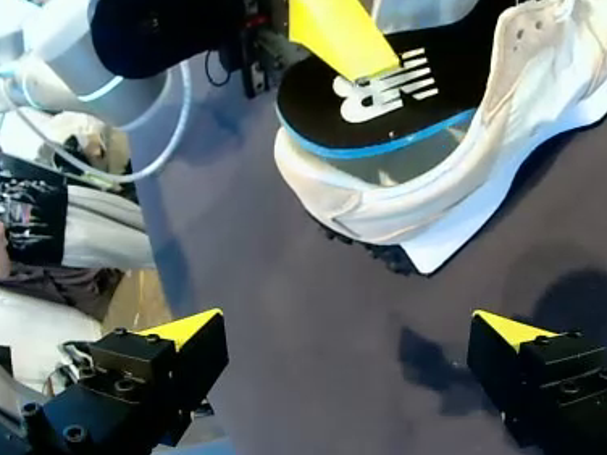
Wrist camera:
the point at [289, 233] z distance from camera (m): 0.294
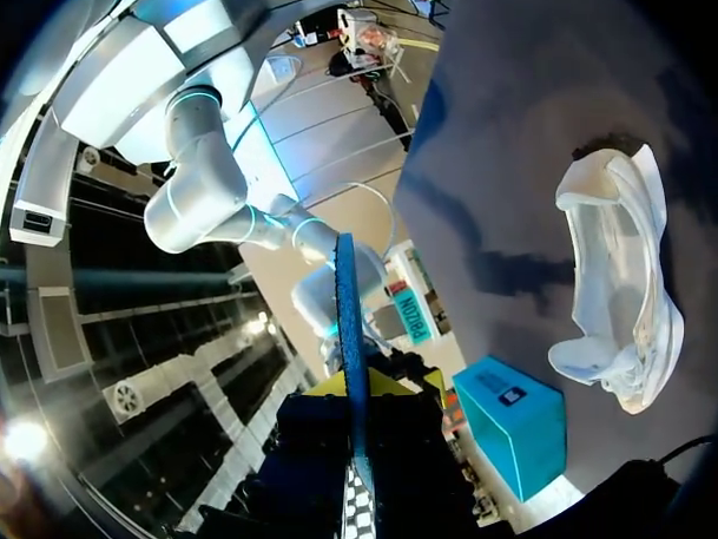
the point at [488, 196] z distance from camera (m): 0.380
